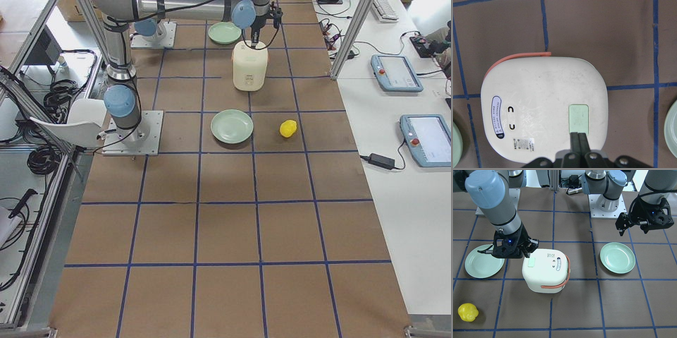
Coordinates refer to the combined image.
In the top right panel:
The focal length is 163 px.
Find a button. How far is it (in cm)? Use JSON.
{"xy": [578, 118], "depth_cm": 21.4}
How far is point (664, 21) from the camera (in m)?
0.343
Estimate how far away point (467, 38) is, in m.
0.420
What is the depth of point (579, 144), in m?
0.134
